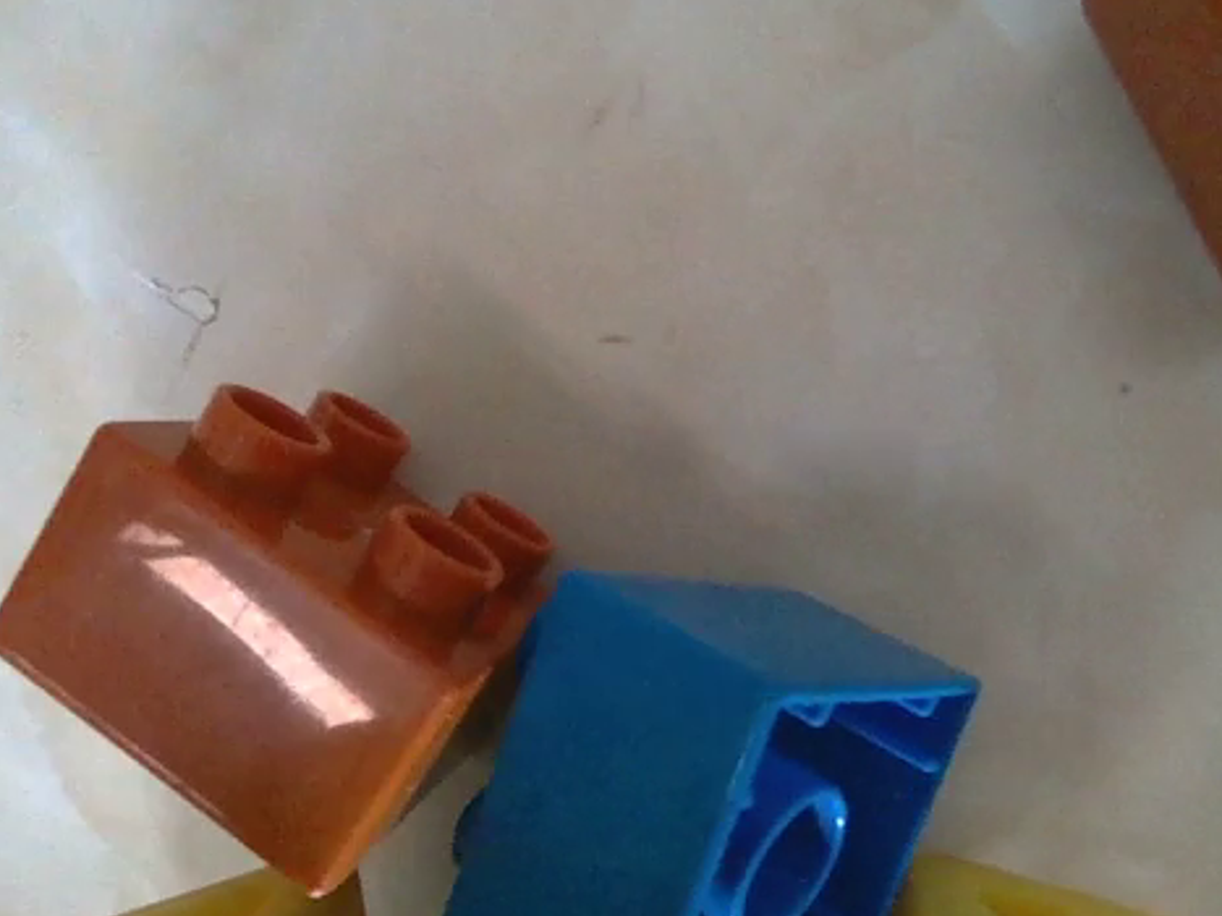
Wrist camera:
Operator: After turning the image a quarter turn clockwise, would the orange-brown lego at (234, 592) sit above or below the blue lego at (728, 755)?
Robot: Above.
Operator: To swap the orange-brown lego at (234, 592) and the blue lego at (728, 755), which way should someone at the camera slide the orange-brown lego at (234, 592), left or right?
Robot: Right.
